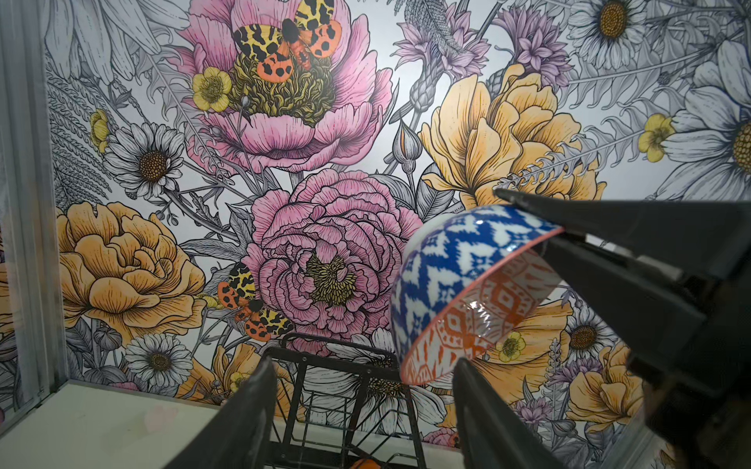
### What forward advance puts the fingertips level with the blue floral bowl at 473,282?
I'd say 16 mm.

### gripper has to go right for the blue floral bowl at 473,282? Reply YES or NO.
YES.

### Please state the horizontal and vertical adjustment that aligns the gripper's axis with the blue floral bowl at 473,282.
Shift 40 mm to the right and 27 mm up.

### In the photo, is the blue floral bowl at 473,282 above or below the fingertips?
The blue floral bowl at 473,282 appears above the fingertips in the photo.

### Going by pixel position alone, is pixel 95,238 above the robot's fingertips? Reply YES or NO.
YES.

